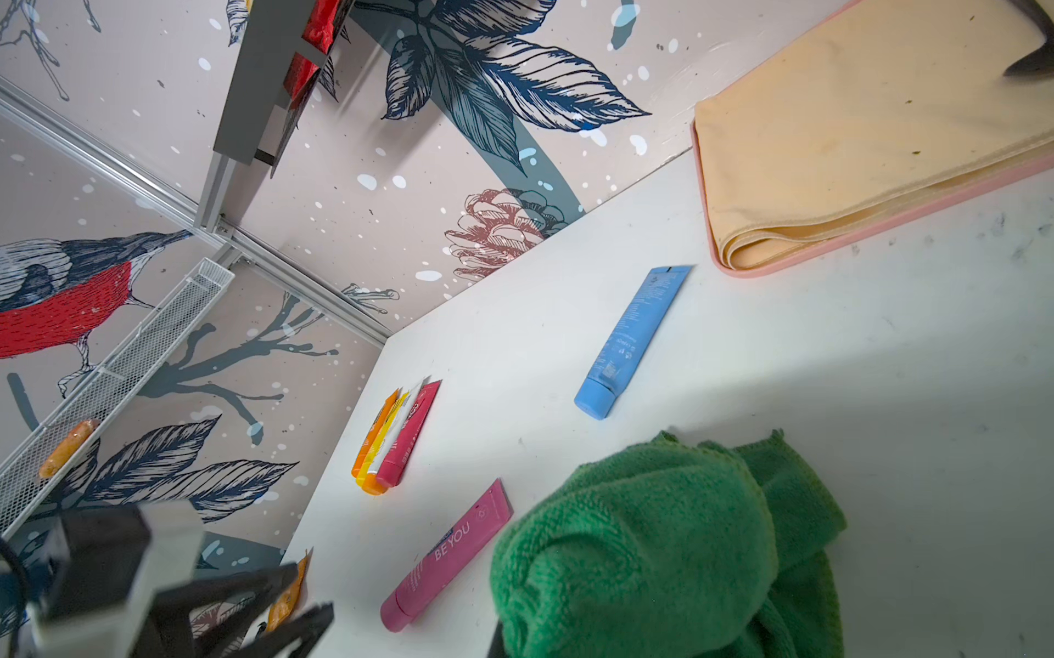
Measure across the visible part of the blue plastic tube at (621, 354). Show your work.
Physical span ≈ 15.0 cm
Edge pixels: (586, 414), (675, 266)
Span in the image = √((675 − 586)² + (414 − 266)²) = 173 px
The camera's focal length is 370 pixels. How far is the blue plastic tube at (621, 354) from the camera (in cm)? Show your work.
Depth = focal length × physical span ÷ span in the image = 370 × 15.0 ÷ 173 = 32.1 cm
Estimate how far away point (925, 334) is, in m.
0.192
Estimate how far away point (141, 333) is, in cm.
62.6
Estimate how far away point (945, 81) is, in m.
0.249
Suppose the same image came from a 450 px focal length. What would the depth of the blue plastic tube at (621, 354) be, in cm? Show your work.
Depth = focal length × physical span ÷ span in the image = 450 × 15.0 ÷ 173 = 39.0 cm
